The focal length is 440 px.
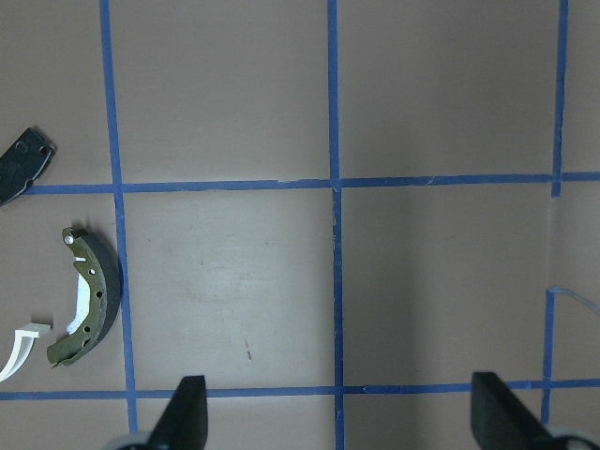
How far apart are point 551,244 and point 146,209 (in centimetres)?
44.8

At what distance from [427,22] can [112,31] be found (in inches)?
12.69

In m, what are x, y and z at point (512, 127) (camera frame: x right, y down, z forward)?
(0.218, -0.103, 0.467)

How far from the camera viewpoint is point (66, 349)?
0.47 m

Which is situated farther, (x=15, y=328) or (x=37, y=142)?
(x=15, y=328)

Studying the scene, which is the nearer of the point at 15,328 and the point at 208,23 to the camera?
the point at 208,23

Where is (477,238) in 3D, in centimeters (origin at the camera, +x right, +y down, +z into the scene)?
(18.8, 1.6, 48.5)

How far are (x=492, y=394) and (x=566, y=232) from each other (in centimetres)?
43.6

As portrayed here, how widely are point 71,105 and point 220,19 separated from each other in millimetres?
181

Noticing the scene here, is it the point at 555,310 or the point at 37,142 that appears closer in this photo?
the point at 37,142

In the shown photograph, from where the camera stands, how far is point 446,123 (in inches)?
18.34

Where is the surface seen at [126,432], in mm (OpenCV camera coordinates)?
(-213, 246, 514)

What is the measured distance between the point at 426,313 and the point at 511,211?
14.7 centimetres

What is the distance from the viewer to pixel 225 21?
44.6cm

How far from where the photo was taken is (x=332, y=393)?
50.9cm

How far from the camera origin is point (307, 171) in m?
0.47

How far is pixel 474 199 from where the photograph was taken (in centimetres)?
47.8

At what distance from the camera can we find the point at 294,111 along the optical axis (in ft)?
1.52

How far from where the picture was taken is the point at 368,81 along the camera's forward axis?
18.03 inches

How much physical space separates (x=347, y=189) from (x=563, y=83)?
0.828ft

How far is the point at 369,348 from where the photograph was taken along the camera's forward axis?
503 millimetres
